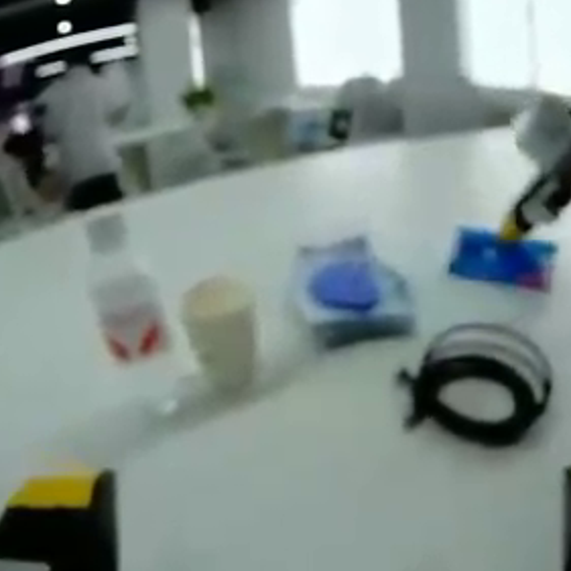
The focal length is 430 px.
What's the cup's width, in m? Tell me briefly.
Somewhere near 0.056 m.
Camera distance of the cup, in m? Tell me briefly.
0.347 m.
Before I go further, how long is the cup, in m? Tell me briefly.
I'd put the cup at 0.102 m.
